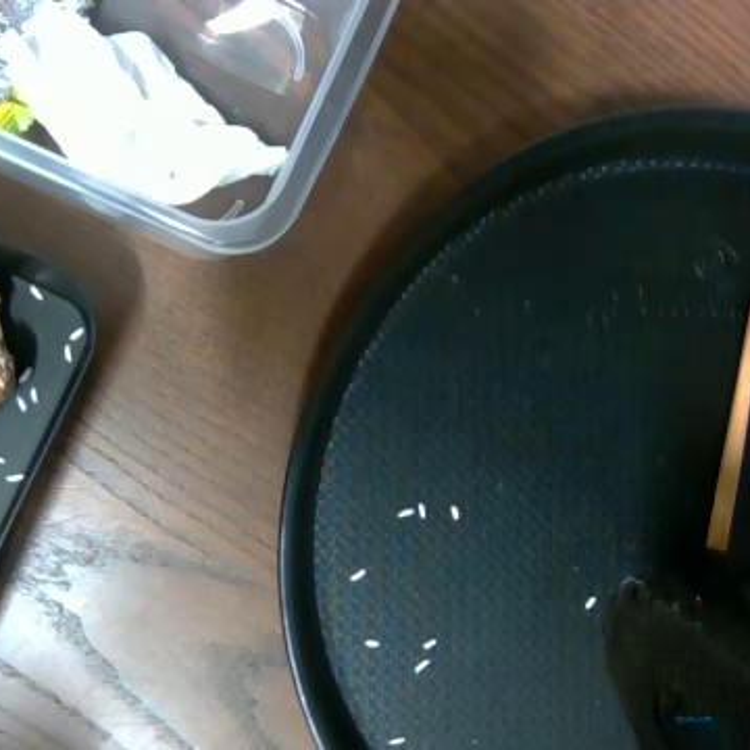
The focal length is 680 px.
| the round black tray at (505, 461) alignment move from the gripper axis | Right: 9 centimeters and down: 8 centimeters. |
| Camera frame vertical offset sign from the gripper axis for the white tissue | Up. |
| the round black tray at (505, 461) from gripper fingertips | 21 centimeters. |
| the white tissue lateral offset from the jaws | Left: 5 centimeters. |
